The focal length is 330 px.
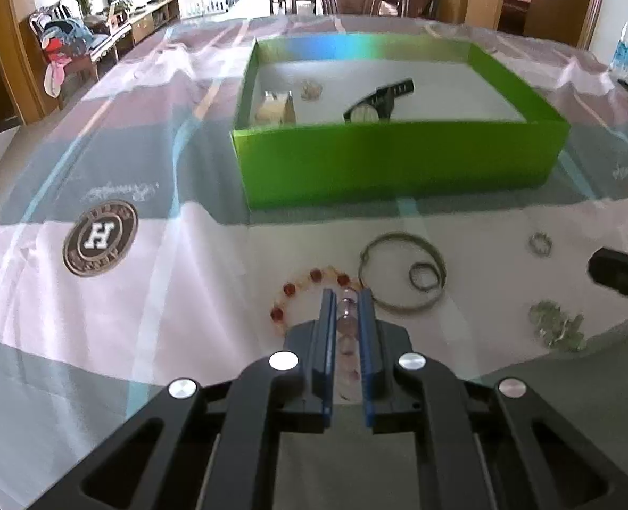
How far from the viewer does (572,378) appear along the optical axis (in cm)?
15.3

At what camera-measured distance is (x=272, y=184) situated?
0.745 feet

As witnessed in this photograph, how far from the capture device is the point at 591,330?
0.556 feet

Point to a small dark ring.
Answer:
(424, 277)

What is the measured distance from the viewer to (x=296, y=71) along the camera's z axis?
340 mm

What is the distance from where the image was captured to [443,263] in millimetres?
211

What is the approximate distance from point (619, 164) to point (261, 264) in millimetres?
458

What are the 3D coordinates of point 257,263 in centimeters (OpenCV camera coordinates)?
(-3.8, 0.6, 22.2)

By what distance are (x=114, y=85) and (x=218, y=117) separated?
0.287 meters

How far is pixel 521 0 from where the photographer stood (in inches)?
106.56

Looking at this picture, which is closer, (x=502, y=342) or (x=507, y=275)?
(x=502, y=342)

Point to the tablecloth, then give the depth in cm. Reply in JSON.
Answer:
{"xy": [132, 303], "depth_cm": 20.4}

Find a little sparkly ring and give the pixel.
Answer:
(539,245)

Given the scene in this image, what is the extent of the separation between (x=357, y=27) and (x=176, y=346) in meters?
0.651

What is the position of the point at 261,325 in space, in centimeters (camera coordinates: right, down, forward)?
(-3.2, 4.3, 19.5)

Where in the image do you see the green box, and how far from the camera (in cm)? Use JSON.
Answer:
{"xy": [398, 165], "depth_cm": 22.2}

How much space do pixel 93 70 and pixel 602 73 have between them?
3.203m

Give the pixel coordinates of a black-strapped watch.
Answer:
[380, 101]

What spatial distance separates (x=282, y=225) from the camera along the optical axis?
24.1cm

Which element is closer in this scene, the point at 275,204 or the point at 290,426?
the point at 290,426

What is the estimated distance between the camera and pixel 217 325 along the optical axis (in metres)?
0.195

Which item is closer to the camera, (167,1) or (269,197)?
(269,197)
